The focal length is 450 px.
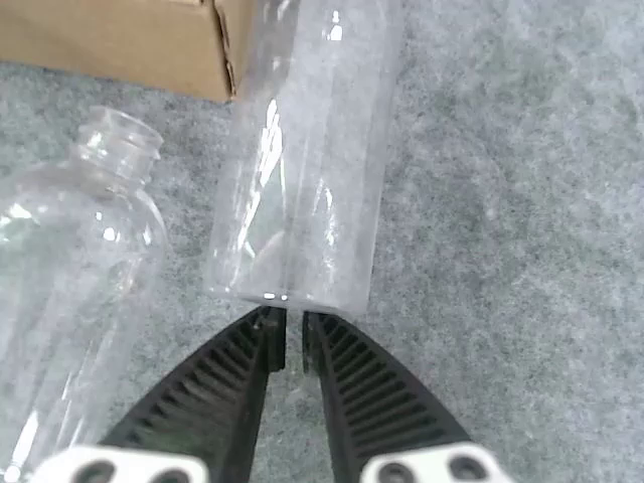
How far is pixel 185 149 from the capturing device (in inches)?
5.58

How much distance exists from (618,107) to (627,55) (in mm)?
19

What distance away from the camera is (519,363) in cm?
14.4

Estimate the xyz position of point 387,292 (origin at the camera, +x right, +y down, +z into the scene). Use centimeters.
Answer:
(1.8, 1.6, 14.2)

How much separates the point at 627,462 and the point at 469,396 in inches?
2.26

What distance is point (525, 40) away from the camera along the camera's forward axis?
0.15 meters

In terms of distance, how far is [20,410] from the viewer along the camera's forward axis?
0.13 meters

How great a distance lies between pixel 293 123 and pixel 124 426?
8.1 cm

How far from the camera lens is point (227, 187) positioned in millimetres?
135

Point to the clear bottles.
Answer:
[303, 182]

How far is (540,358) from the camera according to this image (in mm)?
145

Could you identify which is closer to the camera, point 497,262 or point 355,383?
point 355,383

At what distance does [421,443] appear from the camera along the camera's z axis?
0.08 metres

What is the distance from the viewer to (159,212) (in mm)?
139

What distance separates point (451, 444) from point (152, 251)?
10.0 centimetres

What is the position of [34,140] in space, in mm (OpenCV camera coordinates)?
(-90, -31, 138)
